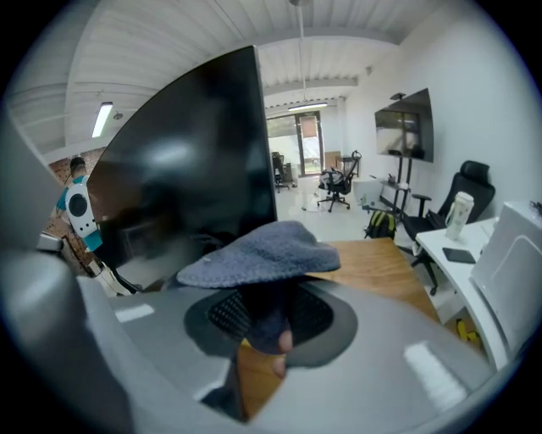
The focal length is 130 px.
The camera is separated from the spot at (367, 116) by 203.8 cm.
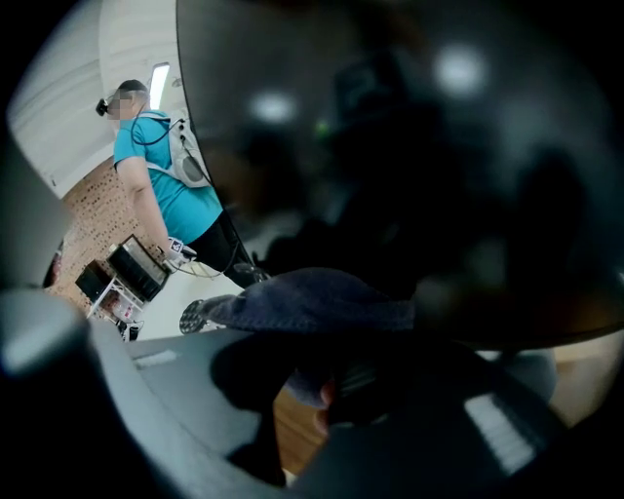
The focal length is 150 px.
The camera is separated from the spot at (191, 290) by 165.1 cm.
